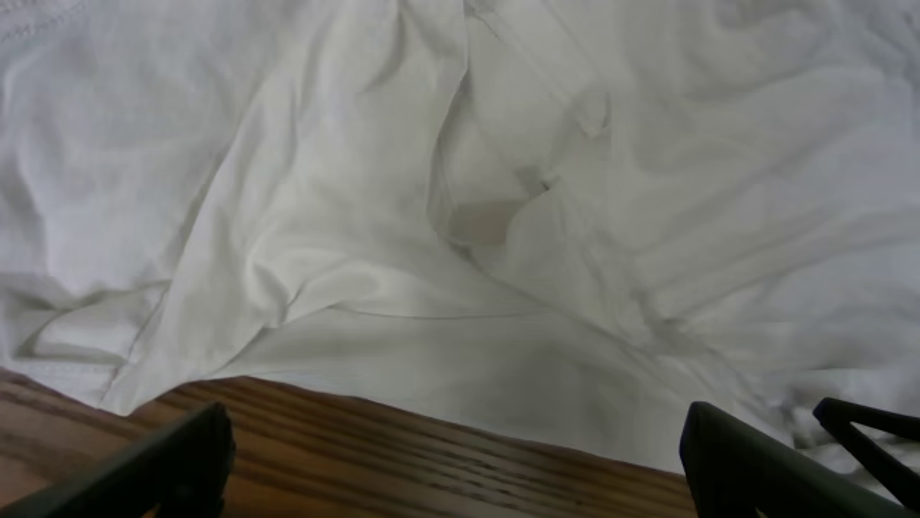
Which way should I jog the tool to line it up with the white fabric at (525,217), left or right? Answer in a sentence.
It's right for the white fabric.
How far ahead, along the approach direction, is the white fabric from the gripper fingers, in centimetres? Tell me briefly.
Estimated 12.6cm.
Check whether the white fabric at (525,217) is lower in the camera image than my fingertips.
No.
